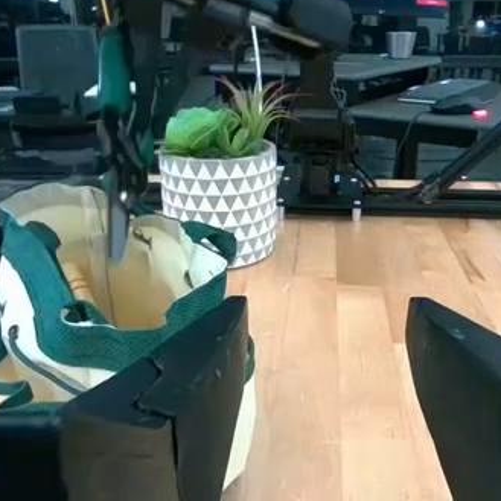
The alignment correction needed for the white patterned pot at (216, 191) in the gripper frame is 78 mm left and 81 mm down.
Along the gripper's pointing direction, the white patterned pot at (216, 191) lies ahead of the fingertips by 406 mm.
